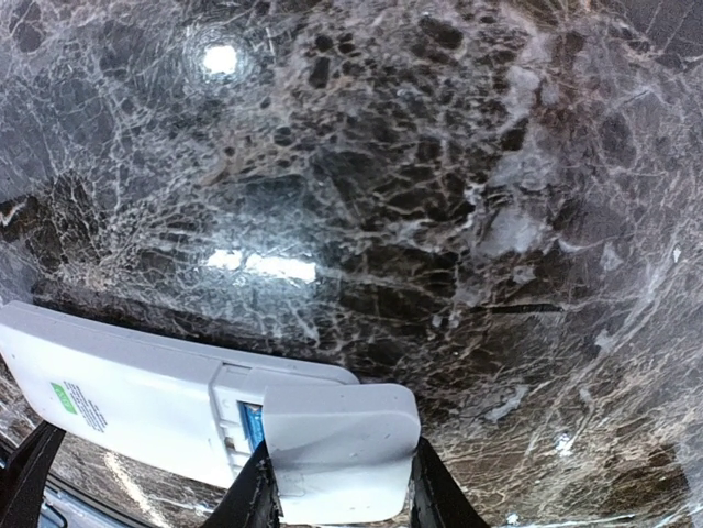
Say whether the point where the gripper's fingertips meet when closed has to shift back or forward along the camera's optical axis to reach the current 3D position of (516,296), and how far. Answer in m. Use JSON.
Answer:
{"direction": "back", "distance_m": 0.019}

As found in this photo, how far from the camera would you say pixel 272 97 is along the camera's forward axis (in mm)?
65

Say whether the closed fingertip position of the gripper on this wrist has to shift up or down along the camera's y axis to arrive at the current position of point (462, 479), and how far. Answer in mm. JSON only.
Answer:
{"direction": "down", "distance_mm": 20}

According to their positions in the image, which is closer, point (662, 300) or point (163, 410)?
point (662, 300)

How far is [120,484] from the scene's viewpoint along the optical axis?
7.08 inches

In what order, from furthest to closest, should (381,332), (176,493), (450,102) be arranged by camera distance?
(176,493)
(381,332)
(450,102)

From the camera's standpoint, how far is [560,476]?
10.2 centimetres

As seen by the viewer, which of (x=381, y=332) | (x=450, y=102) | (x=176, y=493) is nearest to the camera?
(x=450, y=102)

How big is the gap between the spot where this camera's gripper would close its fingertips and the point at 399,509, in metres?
0.026

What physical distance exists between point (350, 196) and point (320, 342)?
1.48 inches

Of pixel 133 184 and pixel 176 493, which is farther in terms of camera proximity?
pixel 176 493

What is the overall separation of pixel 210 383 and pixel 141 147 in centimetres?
5.7

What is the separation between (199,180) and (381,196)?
0.128 ft

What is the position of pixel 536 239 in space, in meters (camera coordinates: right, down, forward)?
(0.039, -0.005, 0.068)

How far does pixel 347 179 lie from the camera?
0.231 ft

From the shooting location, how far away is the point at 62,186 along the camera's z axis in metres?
0.084

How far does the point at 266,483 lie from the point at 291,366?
30mm

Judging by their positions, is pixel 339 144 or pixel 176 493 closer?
pixel 339 144

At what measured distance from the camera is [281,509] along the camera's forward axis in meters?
0.093

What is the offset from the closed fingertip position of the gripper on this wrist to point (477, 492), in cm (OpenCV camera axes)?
(4.8, 2.9, 1.8)

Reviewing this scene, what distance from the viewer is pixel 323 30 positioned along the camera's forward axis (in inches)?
2.28

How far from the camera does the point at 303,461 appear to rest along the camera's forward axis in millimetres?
83

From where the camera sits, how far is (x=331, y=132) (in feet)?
0.219

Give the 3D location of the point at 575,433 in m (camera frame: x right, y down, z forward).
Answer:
(0.071, 0.051, 0.091)

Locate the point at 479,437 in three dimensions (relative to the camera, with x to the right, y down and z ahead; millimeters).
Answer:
(40, 50, 97)
